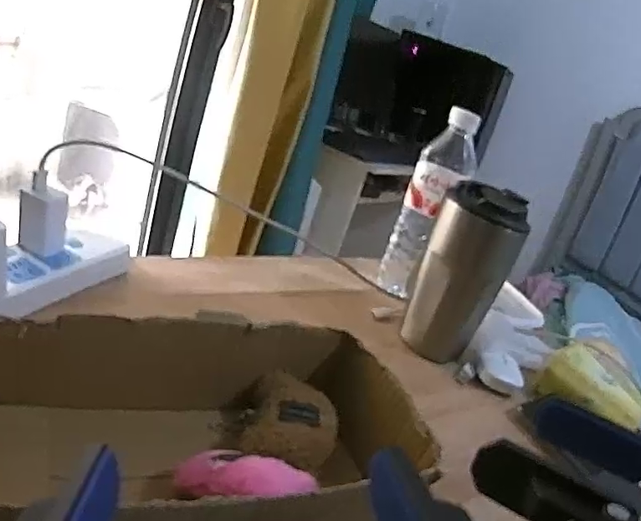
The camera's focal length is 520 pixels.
> what's the real distance pixel (521,200) to pixel (12,321)
A rough figure will do.
0.4 m
> Tell me by how much pixel (161,143) is farther from the camera than pixel (521,200). A rough figure will do.
0.8 m
> Which has the lower depth value, pixel (12,321) or pixel (97,3)?
Pixel (12,321)
